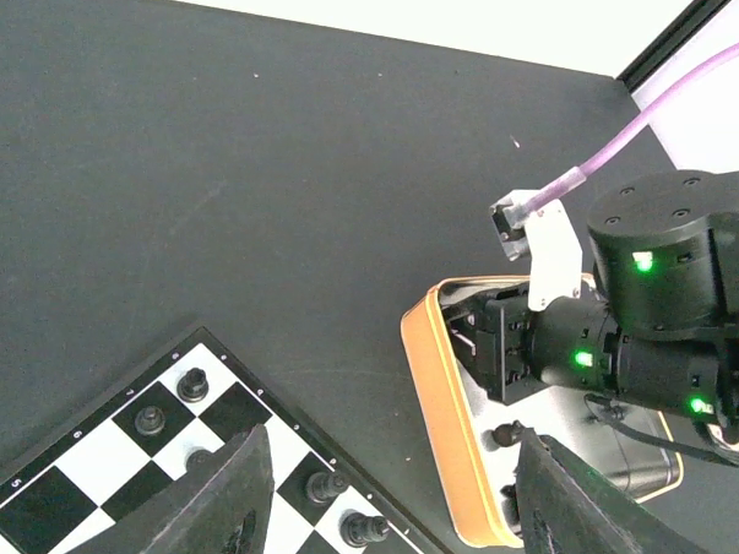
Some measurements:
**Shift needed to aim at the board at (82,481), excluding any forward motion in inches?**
6.4 inches left, then 4.8 inches down.

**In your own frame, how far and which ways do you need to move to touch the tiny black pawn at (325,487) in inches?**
1.7 inches left, then 5.9 inches down, then 5.1 inches forward.

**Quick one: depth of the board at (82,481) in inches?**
About 9.6 inches.

